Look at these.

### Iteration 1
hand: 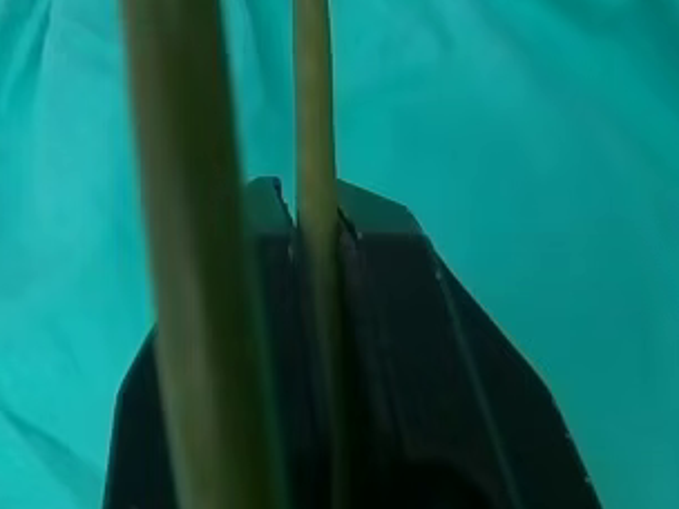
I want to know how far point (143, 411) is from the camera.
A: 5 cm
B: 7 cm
B

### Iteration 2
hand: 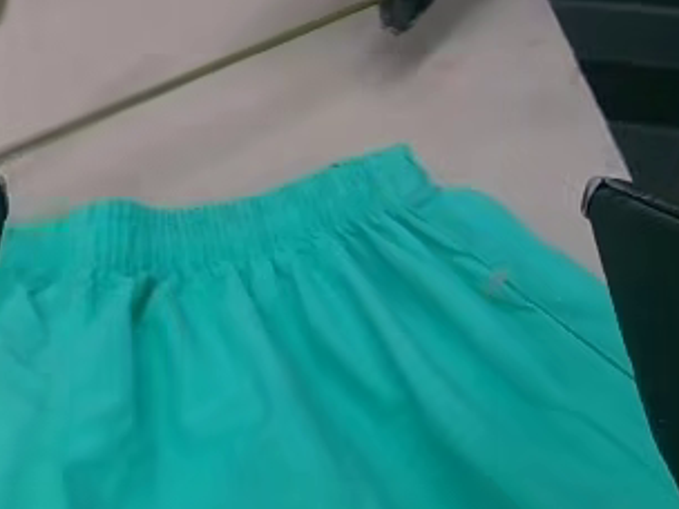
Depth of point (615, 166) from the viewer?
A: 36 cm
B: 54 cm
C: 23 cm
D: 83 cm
A
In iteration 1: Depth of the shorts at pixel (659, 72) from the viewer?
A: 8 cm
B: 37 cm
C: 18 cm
C
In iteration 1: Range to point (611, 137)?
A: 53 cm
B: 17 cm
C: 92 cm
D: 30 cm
B
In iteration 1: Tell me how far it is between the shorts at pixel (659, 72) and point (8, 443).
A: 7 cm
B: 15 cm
B
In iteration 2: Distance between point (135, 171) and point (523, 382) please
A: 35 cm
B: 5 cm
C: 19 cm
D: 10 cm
C
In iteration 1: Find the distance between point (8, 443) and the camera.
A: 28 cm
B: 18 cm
B
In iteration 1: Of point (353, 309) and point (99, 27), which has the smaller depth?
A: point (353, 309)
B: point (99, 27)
A
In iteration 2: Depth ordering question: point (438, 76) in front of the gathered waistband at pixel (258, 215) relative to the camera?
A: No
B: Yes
A
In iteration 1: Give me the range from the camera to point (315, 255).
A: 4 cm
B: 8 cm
B
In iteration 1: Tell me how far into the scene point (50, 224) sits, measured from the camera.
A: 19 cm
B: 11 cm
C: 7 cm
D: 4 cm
A
